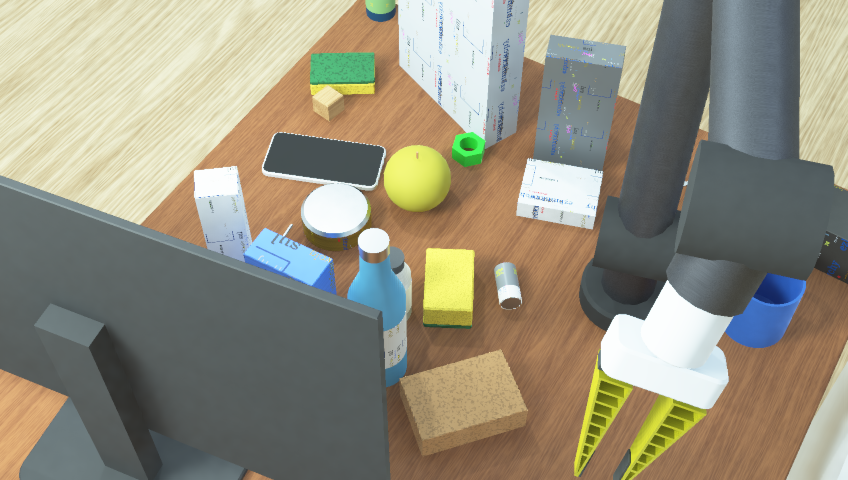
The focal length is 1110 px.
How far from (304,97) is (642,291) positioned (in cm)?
54.5

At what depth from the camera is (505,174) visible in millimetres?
1420

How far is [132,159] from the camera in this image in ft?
7.635

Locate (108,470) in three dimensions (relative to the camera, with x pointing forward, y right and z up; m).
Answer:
(1.159, -0.330, -0.241)

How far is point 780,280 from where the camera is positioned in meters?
1.265

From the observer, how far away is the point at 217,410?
998 mm

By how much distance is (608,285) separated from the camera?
4.111 ft

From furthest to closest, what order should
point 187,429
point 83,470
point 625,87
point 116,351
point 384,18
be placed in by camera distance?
point 625,87 > point 384,18 > point 83,470 > point 187,429 > point 116,351

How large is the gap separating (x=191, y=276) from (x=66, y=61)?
184.8 centimetres

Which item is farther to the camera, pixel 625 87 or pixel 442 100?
pixel 625 87

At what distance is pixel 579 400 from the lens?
1.222 m

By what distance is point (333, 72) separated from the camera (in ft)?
4.901

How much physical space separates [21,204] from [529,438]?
1.959ft

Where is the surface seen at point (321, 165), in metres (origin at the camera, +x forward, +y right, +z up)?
(1.417, -0.131, 0.095)

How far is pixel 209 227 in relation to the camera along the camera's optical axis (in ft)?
3.847

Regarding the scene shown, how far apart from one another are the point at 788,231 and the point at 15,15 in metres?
2.287

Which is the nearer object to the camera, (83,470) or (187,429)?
(187,429)
